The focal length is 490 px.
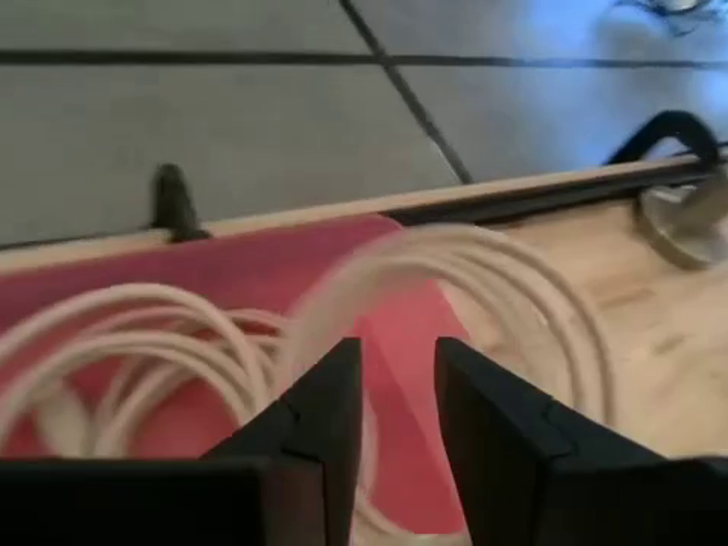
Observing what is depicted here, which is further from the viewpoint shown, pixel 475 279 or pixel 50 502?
pixel 475 279

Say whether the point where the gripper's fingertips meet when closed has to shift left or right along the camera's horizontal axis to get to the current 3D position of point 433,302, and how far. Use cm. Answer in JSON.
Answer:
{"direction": "right", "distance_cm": 3.1}

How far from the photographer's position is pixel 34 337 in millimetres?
198

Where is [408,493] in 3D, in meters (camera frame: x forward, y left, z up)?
(0.259, -0.024, -0.117)

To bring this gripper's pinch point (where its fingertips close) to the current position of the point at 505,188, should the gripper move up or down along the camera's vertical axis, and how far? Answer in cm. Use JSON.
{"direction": "up", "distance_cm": 9.3}

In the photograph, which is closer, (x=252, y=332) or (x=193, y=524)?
(x=193, y=524)

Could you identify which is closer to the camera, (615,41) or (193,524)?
(193,524)

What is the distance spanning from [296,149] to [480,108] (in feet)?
3.328

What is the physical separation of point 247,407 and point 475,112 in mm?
2243

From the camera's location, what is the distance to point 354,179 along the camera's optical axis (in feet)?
5.666

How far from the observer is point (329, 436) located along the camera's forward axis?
64mm

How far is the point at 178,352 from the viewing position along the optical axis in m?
0.214

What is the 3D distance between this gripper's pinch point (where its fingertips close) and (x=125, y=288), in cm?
15.3

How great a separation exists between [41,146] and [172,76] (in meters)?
0.527

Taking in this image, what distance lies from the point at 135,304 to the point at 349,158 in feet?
5.320

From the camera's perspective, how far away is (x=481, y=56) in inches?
101.48

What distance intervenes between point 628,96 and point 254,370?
330.6 cm

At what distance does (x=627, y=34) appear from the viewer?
11.280ft

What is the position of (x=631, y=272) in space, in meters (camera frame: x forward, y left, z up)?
(0.450, -0.244, 0.001)

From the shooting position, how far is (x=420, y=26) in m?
2.542

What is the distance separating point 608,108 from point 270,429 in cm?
312.9

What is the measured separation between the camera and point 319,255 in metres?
0.297

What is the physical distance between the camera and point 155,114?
5.239 ft

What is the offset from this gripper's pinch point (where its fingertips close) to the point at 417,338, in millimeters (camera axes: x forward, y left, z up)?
(173, -22, -18)

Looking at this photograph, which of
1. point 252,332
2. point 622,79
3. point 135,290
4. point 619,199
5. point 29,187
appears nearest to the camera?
point 135,290

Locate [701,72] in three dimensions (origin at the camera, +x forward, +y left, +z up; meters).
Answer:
(3.477, -2.378, 1.417)

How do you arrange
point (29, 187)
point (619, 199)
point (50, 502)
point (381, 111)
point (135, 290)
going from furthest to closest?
point (381, 111), point (29, 187), point (619, 199), point (135, 290), point (50, 502)
